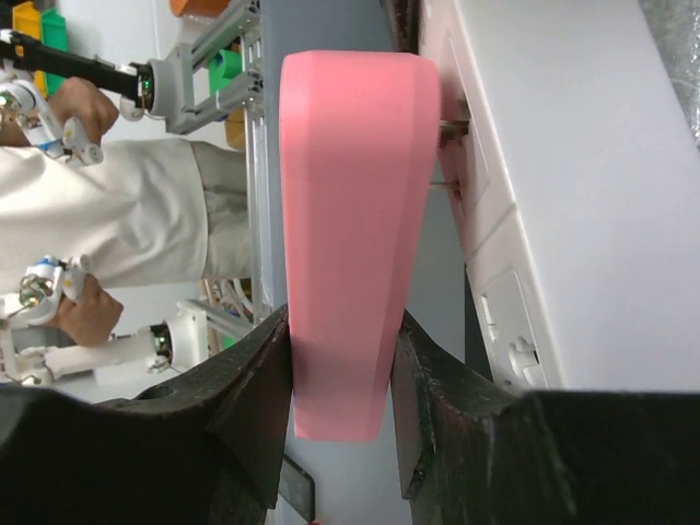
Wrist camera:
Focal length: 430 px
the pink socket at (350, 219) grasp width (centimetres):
2.9
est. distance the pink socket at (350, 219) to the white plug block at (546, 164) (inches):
1.5
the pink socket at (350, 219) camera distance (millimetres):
90
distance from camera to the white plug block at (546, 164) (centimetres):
7.1
